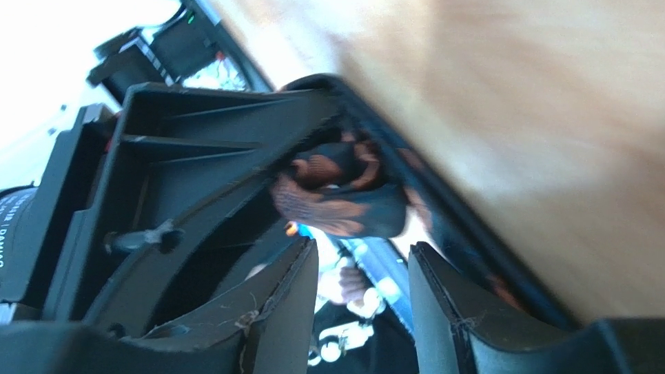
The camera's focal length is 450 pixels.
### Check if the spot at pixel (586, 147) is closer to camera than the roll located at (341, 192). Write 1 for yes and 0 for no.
1

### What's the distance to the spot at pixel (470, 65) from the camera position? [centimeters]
About 8.1 cm

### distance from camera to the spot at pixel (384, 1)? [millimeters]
About 97 mm

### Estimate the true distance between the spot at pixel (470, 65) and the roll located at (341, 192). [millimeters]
About 78 mm

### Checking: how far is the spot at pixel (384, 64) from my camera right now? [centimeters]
About 12.0 cm

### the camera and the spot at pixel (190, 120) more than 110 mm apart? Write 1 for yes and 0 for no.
1

